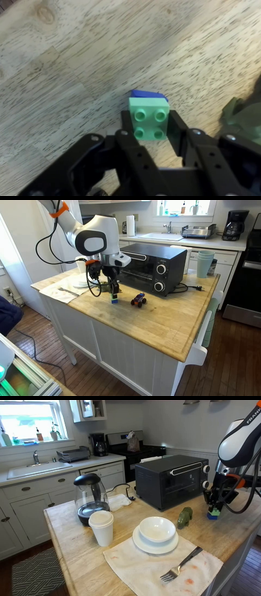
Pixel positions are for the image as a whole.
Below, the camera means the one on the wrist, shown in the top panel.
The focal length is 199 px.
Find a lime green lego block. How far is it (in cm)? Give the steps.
Pixel: (149, 124)
Opposite edges: (149, 98), (149, 139)
Apparent span = 139 - 98 = 41 px
Real span ≈ 3.5 cm
Depth = focal length · real span / apparent span = 199 · 3.5 / 41 = 17.0 cm
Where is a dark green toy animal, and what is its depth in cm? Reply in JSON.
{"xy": [258, 119], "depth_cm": 17.0}
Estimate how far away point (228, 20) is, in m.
0.176
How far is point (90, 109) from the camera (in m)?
0.195
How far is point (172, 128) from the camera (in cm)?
15.1
